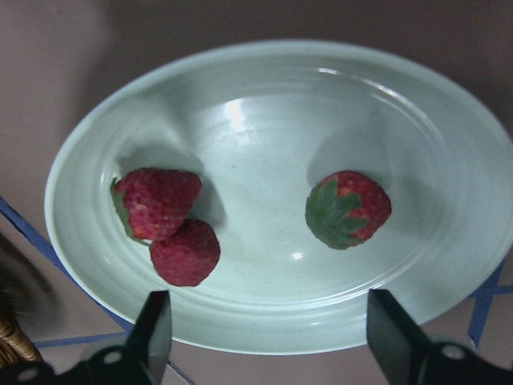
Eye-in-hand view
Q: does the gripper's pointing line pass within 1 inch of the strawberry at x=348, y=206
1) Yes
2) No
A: 2
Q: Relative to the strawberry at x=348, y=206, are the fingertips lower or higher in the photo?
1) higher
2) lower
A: 2
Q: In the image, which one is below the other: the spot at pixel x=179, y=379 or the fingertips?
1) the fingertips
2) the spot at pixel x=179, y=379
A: 2
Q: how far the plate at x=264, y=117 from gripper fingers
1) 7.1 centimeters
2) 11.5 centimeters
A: 1
